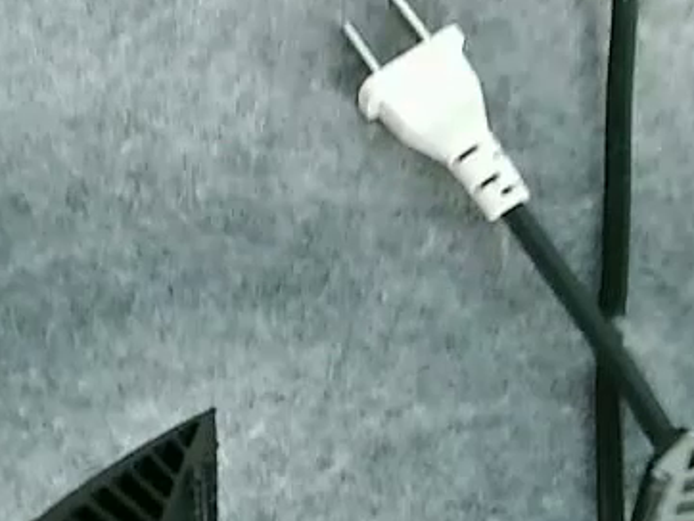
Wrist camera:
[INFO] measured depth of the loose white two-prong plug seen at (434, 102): 18.2 cm.
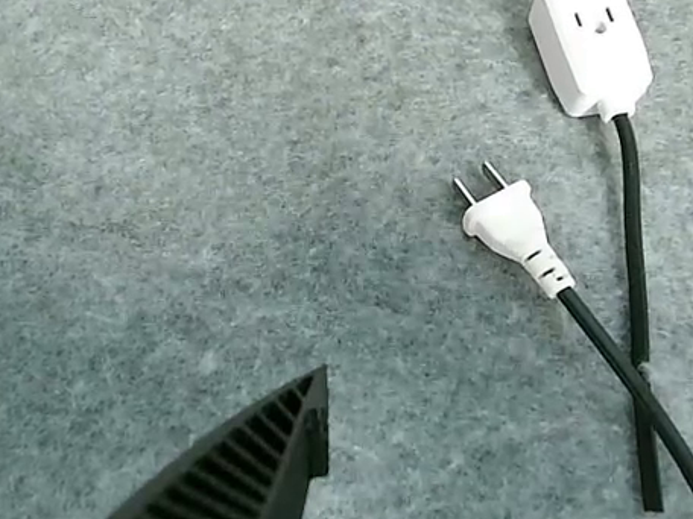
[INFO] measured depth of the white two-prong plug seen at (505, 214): 21.8 cm.
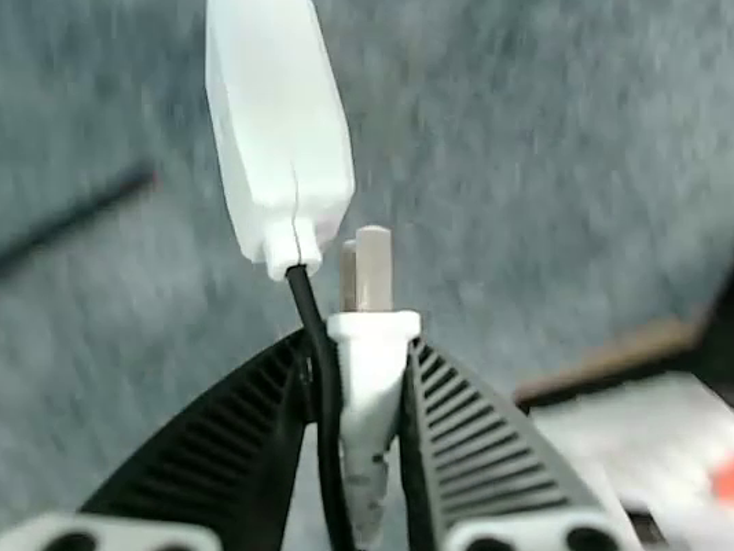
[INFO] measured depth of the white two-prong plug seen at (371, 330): 11.3 cm.
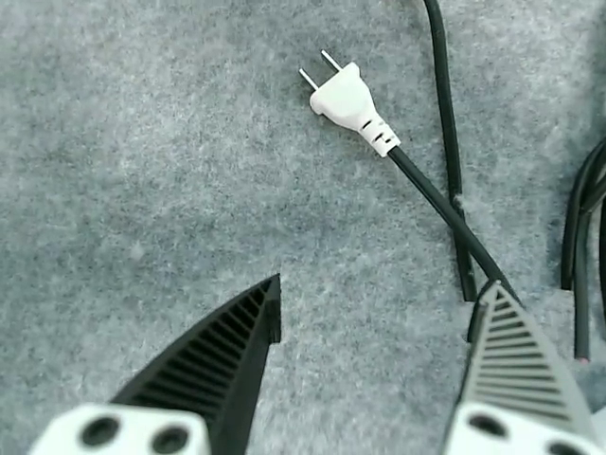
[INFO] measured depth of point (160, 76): 19.0 cm.
